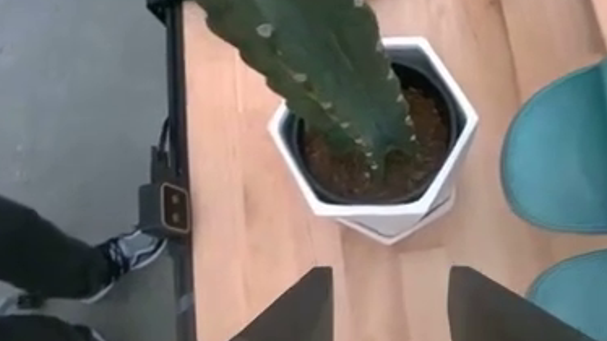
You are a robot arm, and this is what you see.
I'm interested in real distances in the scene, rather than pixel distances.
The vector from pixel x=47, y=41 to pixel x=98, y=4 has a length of 0.20 meters.
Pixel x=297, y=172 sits 0.37 meters from the camera.
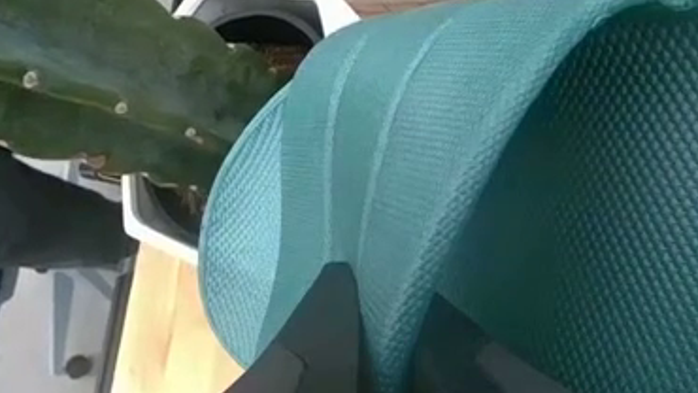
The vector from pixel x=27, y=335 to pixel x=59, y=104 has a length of 2.01 meters.
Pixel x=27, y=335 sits 1.90 meters from the camera.
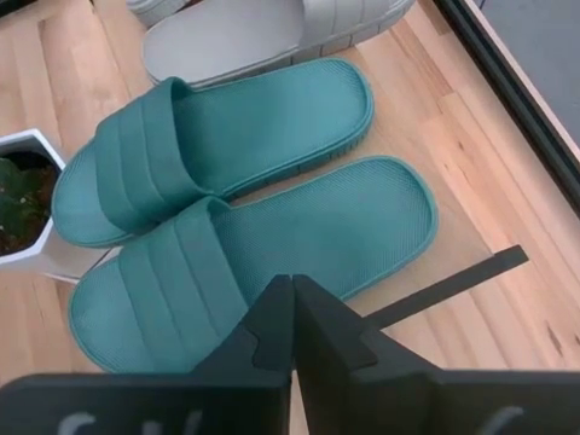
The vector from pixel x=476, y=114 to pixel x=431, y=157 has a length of 0.07 meters.
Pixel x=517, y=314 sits 0.40 meters from the camera.
